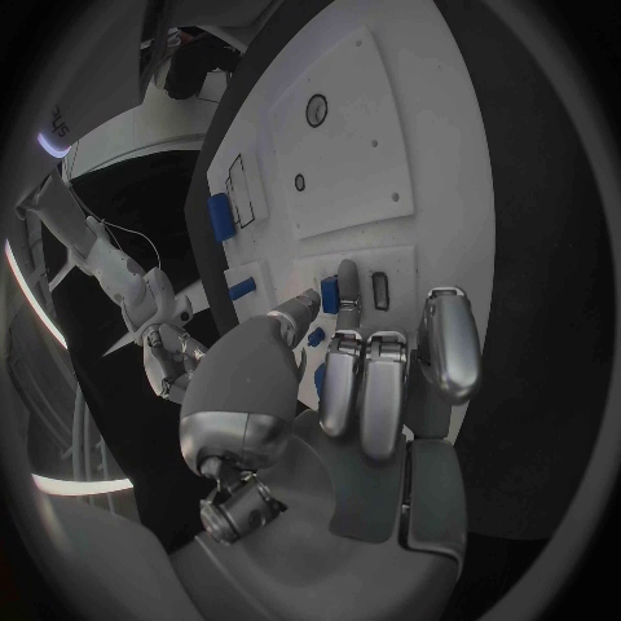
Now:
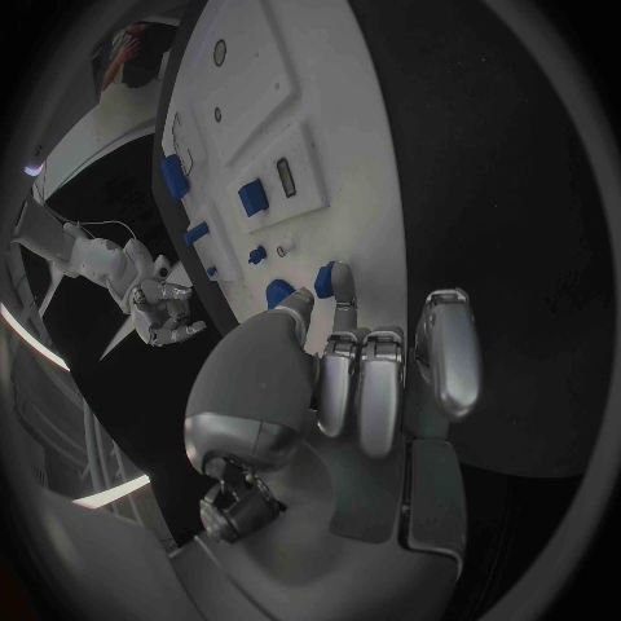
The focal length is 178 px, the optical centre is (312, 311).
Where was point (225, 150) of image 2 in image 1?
[303, 226]
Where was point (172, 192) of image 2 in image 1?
[217, 235]
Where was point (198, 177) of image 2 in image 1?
[251, 230]
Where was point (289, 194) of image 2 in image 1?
[379, 307]
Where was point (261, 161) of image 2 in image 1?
[353, 262]
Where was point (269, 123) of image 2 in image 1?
[368, 224]
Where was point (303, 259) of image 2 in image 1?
hidden
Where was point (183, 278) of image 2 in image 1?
[198, 300]
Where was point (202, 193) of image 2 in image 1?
[252, 247]
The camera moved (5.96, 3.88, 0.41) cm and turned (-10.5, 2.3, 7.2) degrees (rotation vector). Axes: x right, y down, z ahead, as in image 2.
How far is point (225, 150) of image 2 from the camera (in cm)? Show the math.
Match in image 1: (303, 226)
Lens distortion: too large to triangulate
Depth ≈ 13.1 cm
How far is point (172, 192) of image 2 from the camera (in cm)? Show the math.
Match in image 1: (217, 235)
Lens distortion: too large to triangulate
Depth ≈ 20.7 cm
